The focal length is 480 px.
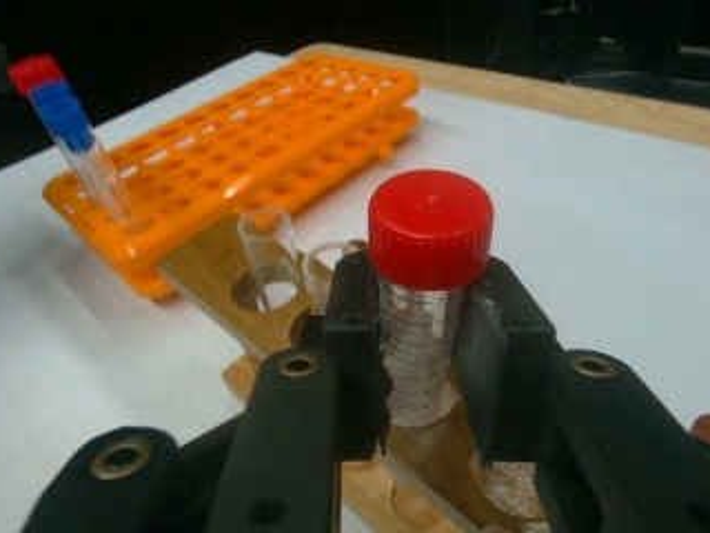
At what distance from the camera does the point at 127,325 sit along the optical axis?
0.901 ft

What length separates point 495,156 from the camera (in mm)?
342

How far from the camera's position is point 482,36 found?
4.713 ft

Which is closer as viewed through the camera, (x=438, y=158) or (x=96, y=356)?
(x=96, y=356)

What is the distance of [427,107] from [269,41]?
116.4 cm

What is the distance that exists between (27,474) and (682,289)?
1.031 feet

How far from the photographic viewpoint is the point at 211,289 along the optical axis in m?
0.155

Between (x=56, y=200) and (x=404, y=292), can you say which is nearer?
(x=404, y=292)

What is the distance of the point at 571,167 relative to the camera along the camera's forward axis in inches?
12.54

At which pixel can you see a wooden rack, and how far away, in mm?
(209,267), 163 mm

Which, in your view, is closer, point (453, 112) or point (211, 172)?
point (211, 172)

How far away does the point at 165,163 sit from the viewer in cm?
31.4

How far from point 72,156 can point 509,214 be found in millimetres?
234

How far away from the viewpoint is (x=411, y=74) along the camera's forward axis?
35.1cm

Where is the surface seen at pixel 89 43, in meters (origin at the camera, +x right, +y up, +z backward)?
(-0.527, 0.444, -0.968)

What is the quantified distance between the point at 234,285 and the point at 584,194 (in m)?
0.235

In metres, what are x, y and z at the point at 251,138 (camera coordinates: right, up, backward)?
(-0.068, 0.084, -0.320)

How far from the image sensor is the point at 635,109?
0.397 meters
